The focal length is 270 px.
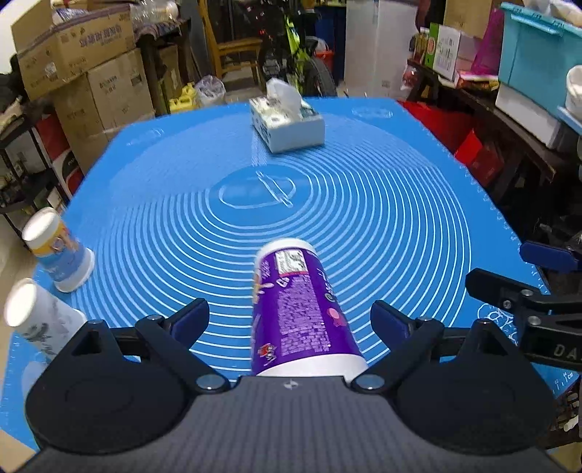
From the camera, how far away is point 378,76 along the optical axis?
1222 millimetres

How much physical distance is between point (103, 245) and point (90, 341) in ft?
0.893

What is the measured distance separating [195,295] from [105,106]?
36.60 inches

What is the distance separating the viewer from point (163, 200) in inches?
13.22

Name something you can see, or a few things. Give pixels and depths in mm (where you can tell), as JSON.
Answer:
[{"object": "blue mat", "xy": [364, 175], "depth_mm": 357}, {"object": "purple cup", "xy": [298, 309]}, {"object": "tissue box", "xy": [287, 124], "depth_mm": 368}]

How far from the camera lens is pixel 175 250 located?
0.278 meters

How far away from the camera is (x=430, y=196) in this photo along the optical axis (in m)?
0.328

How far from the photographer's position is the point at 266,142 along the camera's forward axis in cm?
40.1

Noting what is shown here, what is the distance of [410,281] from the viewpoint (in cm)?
24.4

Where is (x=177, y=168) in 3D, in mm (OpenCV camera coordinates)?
(-177, -109, 388)

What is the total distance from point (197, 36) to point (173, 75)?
0.563 m

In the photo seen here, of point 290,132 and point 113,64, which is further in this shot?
point 113,64

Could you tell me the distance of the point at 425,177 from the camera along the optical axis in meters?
0.354

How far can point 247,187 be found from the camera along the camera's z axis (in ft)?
1.131

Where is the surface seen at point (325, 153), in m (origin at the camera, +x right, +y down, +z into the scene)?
(0.050, -0.129, 0.397)

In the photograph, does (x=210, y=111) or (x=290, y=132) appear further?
(x=210, y=111)

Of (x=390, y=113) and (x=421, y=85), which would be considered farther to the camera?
(x=421, y=85)

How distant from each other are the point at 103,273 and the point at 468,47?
115.8 centimetres
